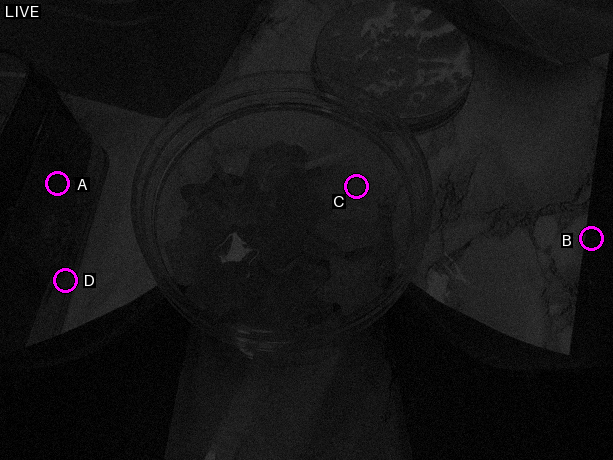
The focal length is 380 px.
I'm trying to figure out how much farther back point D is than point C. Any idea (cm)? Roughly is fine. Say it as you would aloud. Two centimetres.
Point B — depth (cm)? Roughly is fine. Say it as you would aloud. Seventeen centimetres.
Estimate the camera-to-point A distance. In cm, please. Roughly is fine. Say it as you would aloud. Fourteen centimetres.
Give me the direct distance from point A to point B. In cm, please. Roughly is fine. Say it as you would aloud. Twenty-three centimetres.
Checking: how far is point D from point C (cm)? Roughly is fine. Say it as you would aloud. Twelve centimetres.
